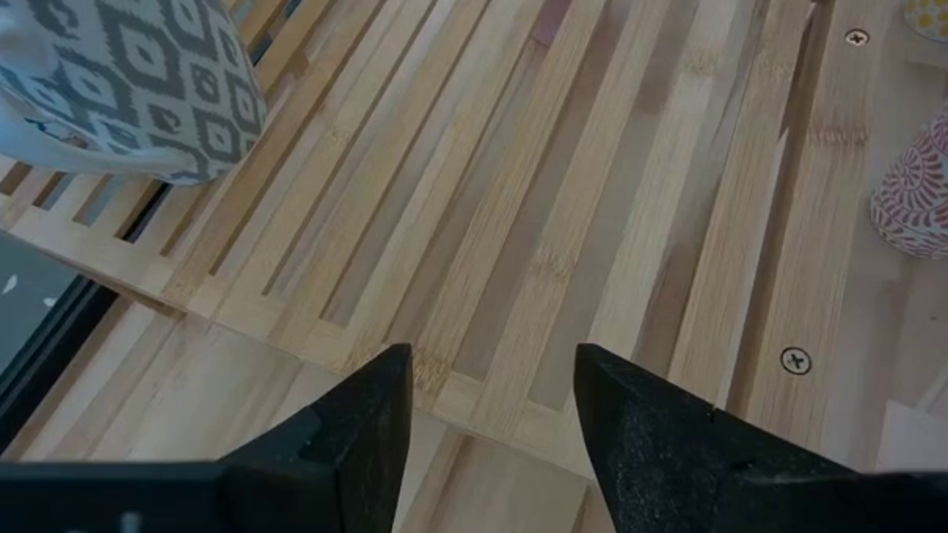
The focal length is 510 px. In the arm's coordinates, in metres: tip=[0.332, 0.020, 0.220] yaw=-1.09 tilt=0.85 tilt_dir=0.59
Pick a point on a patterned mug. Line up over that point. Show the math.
Patterned mug: at (914, 193)
Where the gripper would land: (512, 432)
Offset right in the image ≈ 0.242 m
Offset up in the image ≈ 0.155 m
Image right, in the arm's axes = (cos(yaw), sin(yaw)) = (cos(-1.09), sin(-1.09)) = (0.462, -0.887)
Image up, in the arm's axes = (-sin(yaw), cos(yaw)) = (0.887, 0.462)
Move = offset right × image right + offset up × image up = 0.242 × (0.462, -0.887) + 0.155 × (0.887, 0.462) = (0.249, -0.143) m
New position = tip + move = (0.332, 0.020) + (0.249, -0.143) = (0.581, -0.123) m
Length of the move = √(0.249² + (-0.143)²) = 0.287 m
Lined up already (within 0.02 m)? 0.287 ≥ 0.02, so no
